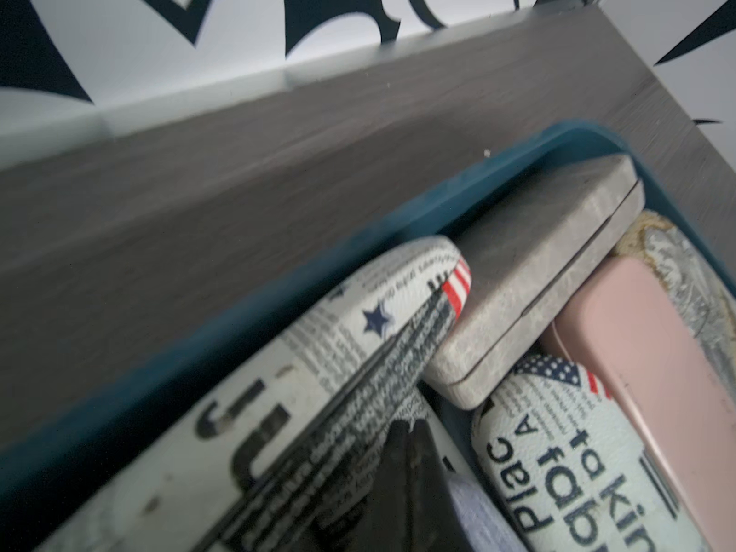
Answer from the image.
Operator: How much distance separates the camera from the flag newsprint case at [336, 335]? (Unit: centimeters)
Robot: Roughly 8.2 cm.
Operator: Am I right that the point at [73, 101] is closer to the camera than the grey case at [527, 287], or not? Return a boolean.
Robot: false
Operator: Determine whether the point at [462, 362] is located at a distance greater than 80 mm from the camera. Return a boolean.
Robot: true
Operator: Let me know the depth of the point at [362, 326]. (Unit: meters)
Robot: Maybe 0.084 m.
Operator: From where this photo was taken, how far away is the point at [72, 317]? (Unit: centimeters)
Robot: Depth: 14.9 cm.
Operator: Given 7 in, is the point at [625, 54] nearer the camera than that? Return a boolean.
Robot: false
